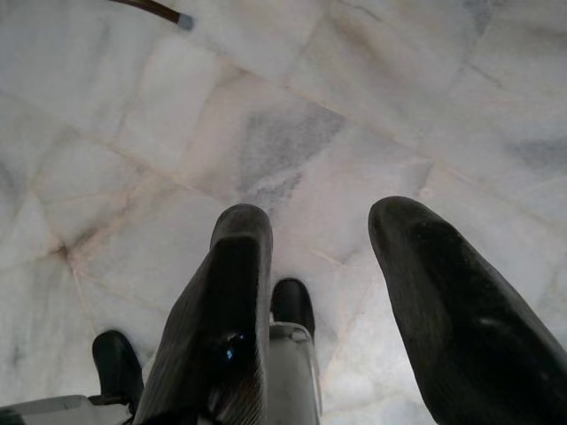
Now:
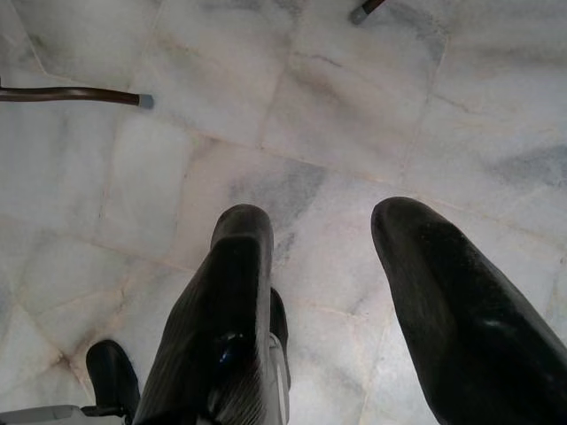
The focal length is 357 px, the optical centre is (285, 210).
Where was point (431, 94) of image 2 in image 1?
[466, 63]
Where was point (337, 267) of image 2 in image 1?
[337, 215]
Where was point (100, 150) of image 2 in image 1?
[134, 61]
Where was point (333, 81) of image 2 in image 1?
[370, 34]
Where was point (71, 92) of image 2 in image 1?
out of view
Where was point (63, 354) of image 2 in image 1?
[63, 245]
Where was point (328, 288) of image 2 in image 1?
[323, 233]
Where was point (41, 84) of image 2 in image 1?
out of view
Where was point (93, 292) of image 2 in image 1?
[101, 193]
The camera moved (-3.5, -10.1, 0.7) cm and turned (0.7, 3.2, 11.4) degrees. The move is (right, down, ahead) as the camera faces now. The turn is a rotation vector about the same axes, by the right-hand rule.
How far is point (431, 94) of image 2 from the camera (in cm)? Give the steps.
In image 1: (466, 63)
Lens distortion: small
Without the rotation = (466, 63) rotated by (-0.7, -3.2, -11.4) degrees = (410, 42)
Disparity in y = 42 - 94 = -52 px
Pixels from centre = 42 - 210 = -168 px
Depth = (focal length * move down - pixels from centre * move ahead) / disparity = (357 * (-10.1) - (-168) * 0.7) / (-52) = (-3605.7 - (-117.6)) / (-52) = -3488.1 / (-52) = 67.1 cm
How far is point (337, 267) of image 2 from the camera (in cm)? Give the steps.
In image 1: (337, 215)
Lens distortion: small
Without the rotation = (337, 215) rotated by (-0.7, -3.2, -11.4) degrees = (317, 211)
Disparity in y = 211 - 267 = -56 px
Pixels from centre = 211 - 210 = 1 px
Depth = (focal length * move down - pixels from centre * move ahead) / disparity = (357 * (-10.1) - 1 * 0.7) / (-56) = (-3605.7 - 0.7) / (-56) = -3606.4 / (-56) = 64.4 cm
